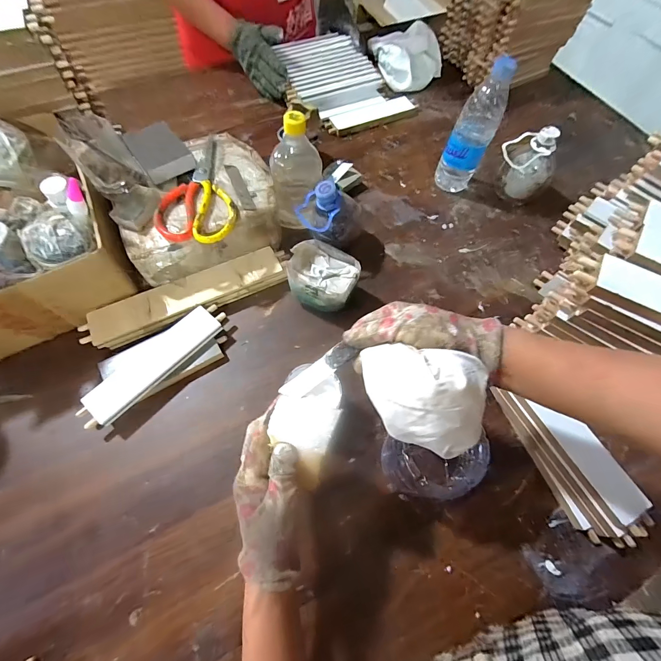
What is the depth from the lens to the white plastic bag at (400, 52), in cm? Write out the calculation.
Edges: (378, 68), (439, 45)
Actual size parallel to the image plane ≈ 15.5 cm
Size in the image = √((439 - 378)² + (68 - 45)²) = 65 px
Focal length ≈ 340 px
Distance = focal length × actual size / size in the image = 340 × 15.5 / 65 = 81.1 cm
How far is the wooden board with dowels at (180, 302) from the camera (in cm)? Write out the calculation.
Edges: (81, 339), (279, 259)
Actual size parallel to the image plane ≈ 32.9 cm
Size in the image = √((279 - 81)² + (339 - 259)²) = 214 px
Distance = focal length × actual size / size in the image = 340 × 32.9 / 214 = 52.3 cm
